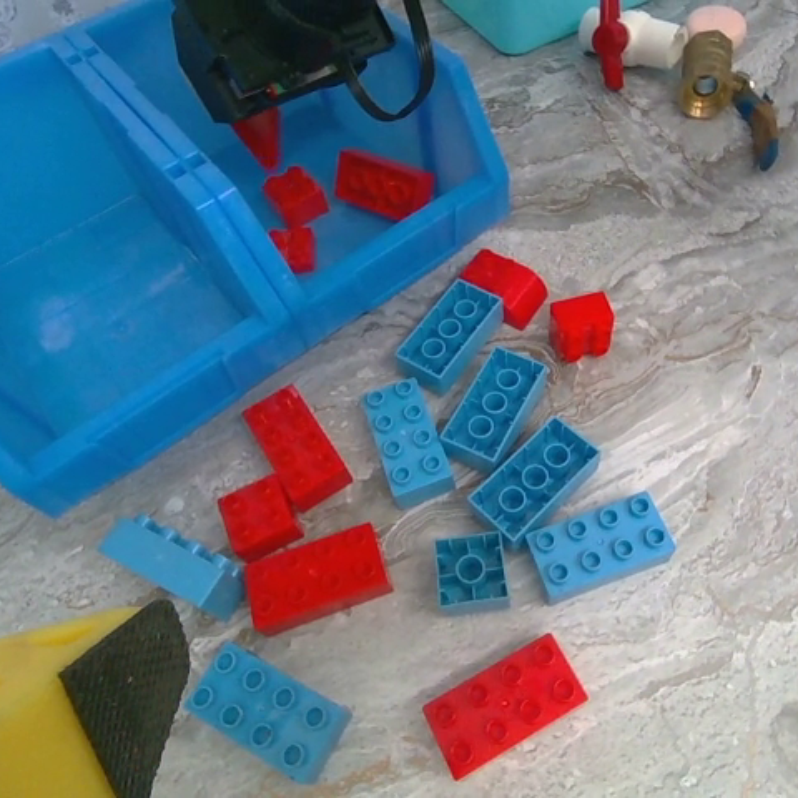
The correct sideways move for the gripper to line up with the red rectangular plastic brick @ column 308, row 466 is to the left.
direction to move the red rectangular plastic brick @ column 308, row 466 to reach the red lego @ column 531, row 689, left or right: right
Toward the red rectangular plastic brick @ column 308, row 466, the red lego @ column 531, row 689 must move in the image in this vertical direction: up.
